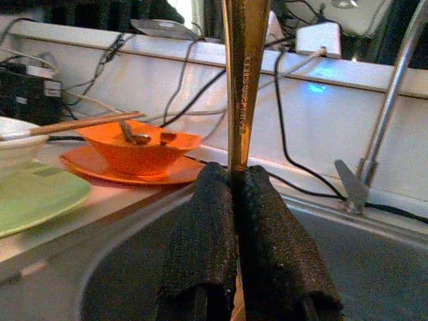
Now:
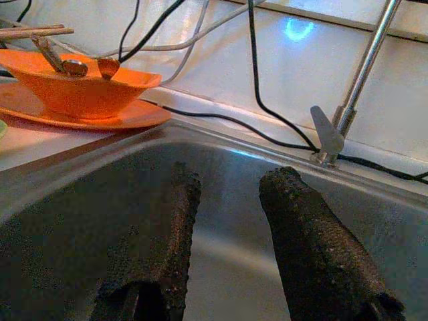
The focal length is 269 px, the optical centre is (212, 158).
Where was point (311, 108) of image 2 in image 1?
[335, 162]
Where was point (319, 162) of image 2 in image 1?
[347, 210]
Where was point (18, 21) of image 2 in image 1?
[84, 93]
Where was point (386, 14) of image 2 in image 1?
[395, 79]
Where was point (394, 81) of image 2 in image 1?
[412, 134]
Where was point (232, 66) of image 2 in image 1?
[260, 125]
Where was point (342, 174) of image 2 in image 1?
[370, 223]
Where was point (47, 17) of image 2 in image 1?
[105, 90]
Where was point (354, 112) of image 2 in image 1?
[376, 163]
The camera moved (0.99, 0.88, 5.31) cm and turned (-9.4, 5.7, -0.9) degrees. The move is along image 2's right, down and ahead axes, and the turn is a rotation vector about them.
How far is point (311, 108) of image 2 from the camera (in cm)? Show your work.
In image 1: (335, 162)
Lens distortion: small
With the camera's turn undone = (335, 162) rotated by (9.4, -5.7, 0.9) degrees = (305, 120)
Disparity in y = 120 − 108 = 12 px
Pixels from centre = 120 − 158 = -38 px
Depth = (focal length × move down − pixels from centre × move ahead) ÷ disparity = (269 × 0.88 − (-38) × 5.31) ÷ 12 = (236.72 − (-201.78)) ÷ 12 = 438.5 ÷ 12 = 36.5 cm
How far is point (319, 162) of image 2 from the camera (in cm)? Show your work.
In image 1: (347, 210)
Lens distortion: small
With the camera's turn undone = (347, 210) rotated by (9.4, -5.7, 0.9) degrees = (312, 166)
Disparity in x = 312 − 319 = -7 px, too small to triangulate
Estimated depth ≈ 39.7 cm
